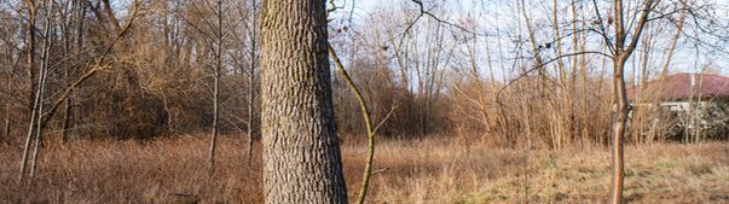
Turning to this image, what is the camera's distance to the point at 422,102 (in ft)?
77.6

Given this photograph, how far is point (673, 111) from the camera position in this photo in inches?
749

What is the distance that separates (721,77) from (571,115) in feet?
35.5

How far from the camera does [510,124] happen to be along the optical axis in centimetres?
1770

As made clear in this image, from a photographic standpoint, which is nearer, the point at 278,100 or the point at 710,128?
the point at 278,100

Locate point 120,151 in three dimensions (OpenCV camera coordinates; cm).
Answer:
(-447, 92, 1117)

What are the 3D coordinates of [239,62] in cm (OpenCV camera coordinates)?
(-230, -73, 1151)

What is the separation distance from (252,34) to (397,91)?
13.1 metres

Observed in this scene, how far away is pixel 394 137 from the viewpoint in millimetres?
21864

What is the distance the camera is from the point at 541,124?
17225 mm

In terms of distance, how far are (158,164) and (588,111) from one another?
1097 centimetres

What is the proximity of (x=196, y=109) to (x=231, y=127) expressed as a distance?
2.38m

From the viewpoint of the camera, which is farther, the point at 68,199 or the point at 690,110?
the point at 690,110

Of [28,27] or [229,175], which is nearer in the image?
[229,175]

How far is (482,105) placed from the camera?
1812 cm

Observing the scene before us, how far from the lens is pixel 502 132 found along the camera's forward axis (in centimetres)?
1768

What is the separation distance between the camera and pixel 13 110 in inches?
586

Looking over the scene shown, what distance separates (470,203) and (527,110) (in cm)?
932

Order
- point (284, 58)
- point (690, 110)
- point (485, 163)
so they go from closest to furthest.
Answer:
point (284, 58) < point (485, 163) < point (690, 110)

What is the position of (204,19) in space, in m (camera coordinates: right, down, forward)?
(-2.73, -1.41, 10.57)

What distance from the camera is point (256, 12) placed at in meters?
10.4

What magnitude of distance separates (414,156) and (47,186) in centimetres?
739

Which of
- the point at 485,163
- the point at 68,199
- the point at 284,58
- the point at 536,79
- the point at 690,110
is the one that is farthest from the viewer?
the point at 690,110
